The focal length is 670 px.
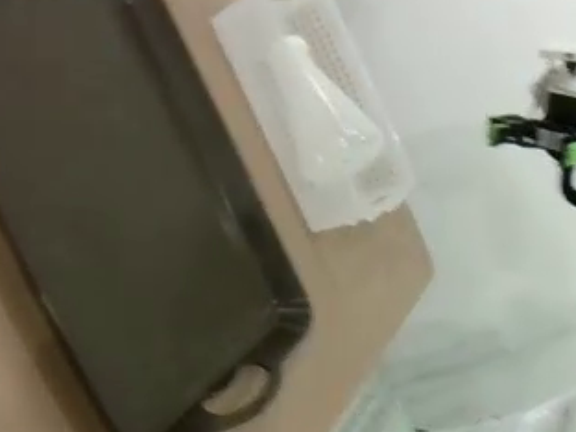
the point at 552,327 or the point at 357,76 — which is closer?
the point at 357,76

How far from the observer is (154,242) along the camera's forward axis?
532 millimetres

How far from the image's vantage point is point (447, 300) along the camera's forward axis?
1.783m

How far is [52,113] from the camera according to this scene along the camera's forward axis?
486 millimetres

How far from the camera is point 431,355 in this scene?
6.023 feet

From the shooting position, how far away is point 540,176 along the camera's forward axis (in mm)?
1595

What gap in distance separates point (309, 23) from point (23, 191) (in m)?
0.550

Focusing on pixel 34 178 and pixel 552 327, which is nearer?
pixel 34 178

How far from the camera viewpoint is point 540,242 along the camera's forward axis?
1.639m

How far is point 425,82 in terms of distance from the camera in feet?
5.412

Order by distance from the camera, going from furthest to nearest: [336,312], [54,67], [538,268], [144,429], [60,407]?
[538,268] > [336,312] > [54,67] > [144,429] > [60,407]

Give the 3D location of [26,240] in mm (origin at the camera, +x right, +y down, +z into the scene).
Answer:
(-174, 13, 424)

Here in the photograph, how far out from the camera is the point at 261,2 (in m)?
0.702

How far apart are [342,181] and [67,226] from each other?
1.156ft

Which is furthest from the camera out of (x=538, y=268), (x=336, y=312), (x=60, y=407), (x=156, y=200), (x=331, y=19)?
(x=538, y=268)

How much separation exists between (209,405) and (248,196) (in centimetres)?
21.0

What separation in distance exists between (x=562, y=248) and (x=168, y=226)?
1.329 meters

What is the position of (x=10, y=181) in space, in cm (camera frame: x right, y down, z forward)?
(-18.8, -2.7, 42.9)

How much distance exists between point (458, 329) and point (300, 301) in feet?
4.090

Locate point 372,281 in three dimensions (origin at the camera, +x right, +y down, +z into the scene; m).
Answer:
(0.110, 0.084, 0.866)

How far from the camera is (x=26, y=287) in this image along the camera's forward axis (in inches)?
16.21

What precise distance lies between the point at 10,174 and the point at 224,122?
9.72 inches

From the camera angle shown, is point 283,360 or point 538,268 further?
point 538,268
